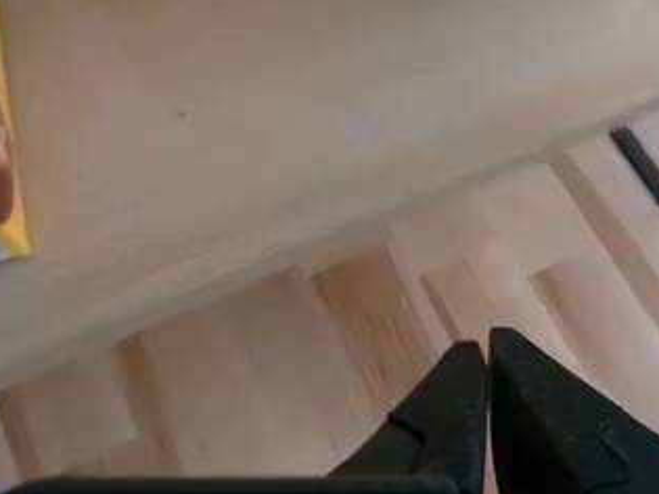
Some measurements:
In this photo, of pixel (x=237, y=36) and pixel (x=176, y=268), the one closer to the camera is pixel (x=176, y=268).
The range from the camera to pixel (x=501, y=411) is 83 millimeters.
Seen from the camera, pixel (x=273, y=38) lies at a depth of 176 millimeters.
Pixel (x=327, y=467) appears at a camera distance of 275 millimeters.
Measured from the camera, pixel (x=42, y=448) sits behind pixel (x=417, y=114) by 111 millimeters.
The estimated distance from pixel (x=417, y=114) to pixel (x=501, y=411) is 101 millimeters.
